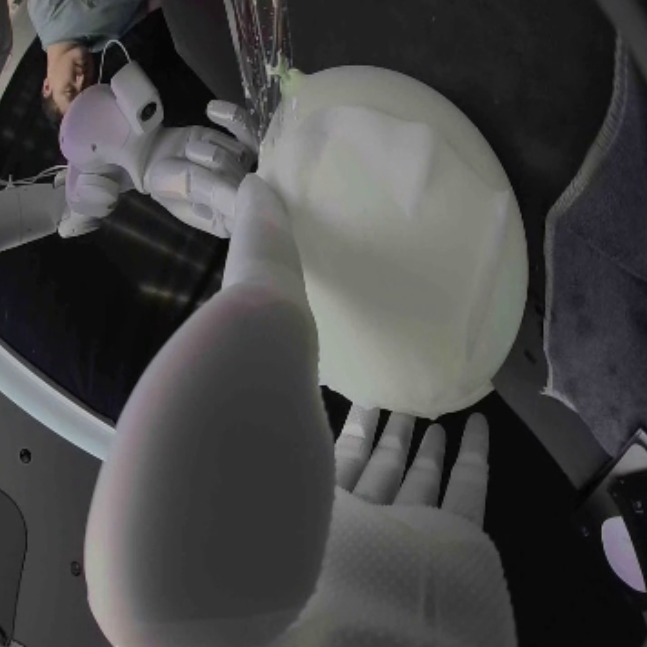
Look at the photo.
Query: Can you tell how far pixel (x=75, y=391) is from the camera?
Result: Approximately 92cm
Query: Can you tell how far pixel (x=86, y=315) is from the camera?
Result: Approximately 83cm
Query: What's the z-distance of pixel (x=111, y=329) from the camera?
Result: Approximately 91cm
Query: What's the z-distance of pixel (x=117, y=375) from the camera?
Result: Approximately 101cm
